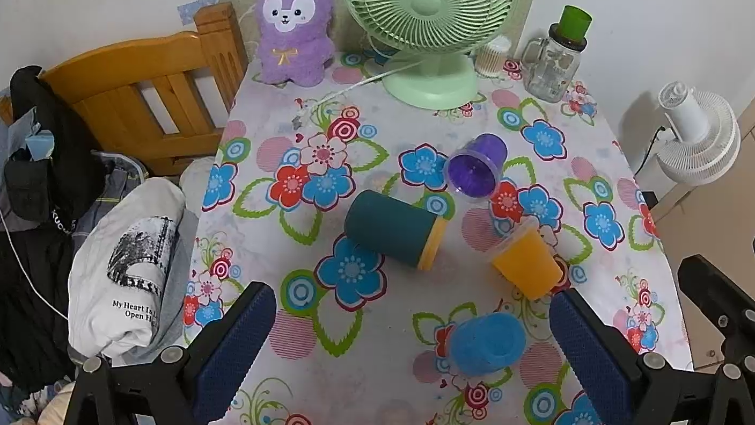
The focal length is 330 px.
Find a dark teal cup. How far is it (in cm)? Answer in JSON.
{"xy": [394, 228], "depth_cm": 35.8}
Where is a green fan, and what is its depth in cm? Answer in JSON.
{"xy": [430, 4], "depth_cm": 33.5}
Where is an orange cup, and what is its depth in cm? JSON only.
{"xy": [526, 259], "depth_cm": 34.6}
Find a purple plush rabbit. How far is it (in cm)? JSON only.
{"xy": [295, 23], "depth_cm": 45.6}
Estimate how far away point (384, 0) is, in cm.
35.0
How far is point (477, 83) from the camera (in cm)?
57.9
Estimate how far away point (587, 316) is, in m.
0.09
